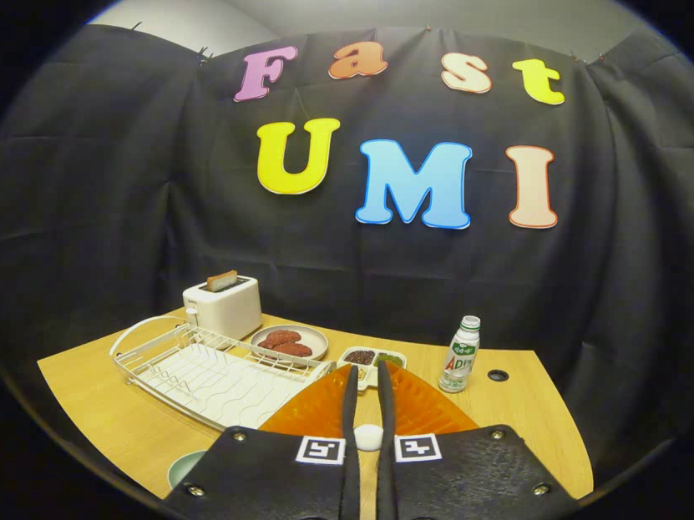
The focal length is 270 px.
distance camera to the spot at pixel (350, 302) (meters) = 0.880
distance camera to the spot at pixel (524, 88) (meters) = 0.603
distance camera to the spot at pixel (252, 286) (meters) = 0.731
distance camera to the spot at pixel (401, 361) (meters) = 0.606
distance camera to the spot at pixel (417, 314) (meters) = 0.827
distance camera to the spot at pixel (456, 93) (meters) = 0.678
